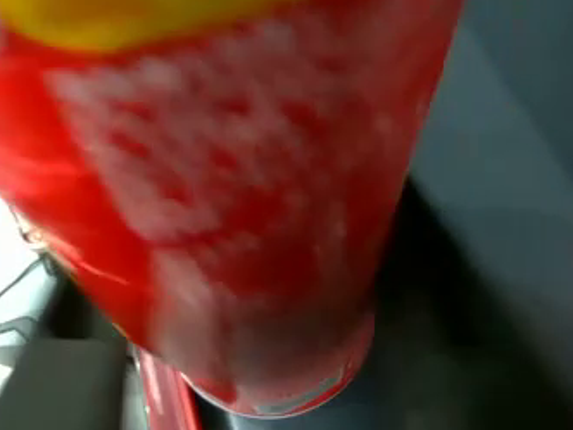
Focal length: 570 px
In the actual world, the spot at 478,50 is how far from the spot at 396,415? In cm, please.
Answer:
The distance is about 14.3cm.
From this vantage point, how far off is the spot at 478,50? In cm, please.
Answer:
I'd estimate 23.2cm.
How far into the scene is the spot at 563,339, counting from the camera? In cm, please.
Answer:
18.1cm from the camera.
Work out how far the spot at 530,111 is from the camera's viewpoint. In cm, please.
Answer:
Roughly 21.8cm from the viewpoint.
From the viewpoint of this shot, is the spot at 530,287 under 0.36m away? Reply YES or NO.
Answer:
YES
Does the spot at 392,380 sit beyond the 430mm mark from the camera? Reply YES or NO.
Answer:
NO
